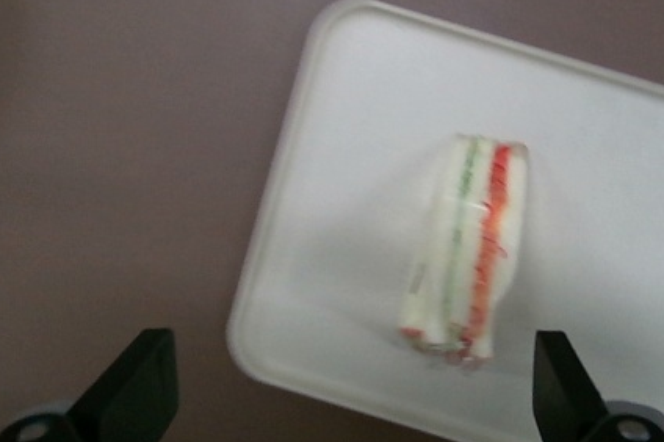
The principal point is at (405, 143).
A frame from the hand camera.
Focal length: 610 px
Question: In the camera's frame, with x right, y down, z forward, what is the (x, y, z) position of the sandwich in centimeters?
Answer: 3.9, 6.3, 36.5

